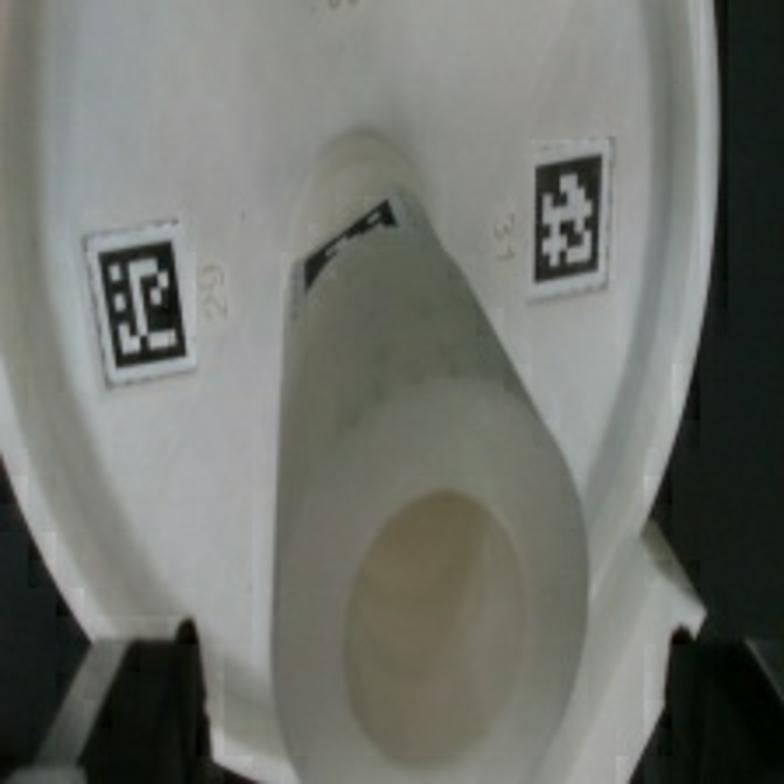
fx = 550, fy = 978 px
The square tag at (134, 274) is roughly 24 millimeters across.
